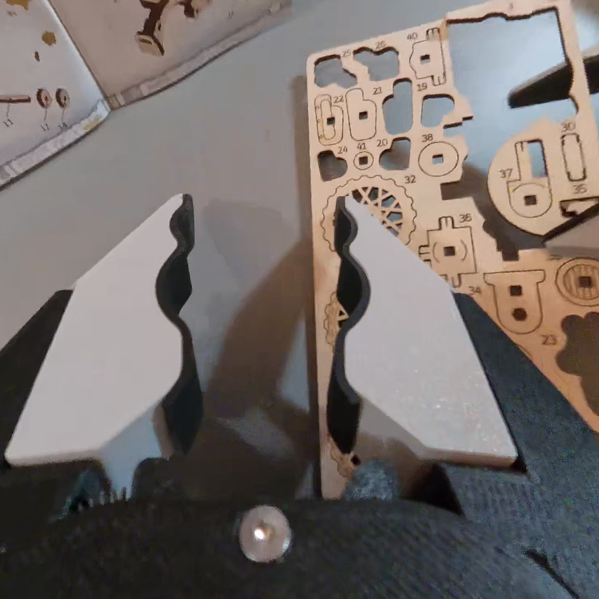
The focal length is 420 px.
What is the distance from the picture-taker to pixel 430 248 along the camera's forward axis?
14.0 cm

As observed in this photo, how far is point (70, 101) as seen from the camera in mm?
141

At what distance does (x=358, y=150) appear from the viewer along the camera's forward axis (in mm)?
155

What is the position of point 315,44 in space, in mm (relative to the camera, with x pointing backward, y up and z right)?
(-171, 112, 6)

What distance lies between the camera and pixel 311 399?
5.97 inches

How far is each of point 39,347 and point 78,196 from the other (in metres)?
0.09

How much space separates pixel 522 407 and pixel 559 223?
80 millimetres

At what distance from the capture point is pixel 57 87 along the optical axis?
0.444 ft

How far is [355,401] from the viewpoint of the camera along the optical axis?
7.4cm

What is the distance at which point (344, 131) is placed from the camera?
157 mm

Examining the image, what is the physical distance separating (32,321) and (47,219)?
8.5 cm

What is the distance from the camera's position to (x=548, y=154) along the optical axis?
132 millimetres

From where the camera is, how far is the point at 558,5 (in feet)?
0.44

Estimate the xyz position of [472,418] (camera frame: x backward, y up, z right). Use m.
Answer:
(-0.073, -0.018, 0.027)

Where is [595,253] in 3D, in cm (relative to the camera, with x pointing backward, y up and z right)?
(-12.3, 1.4, 8.1)
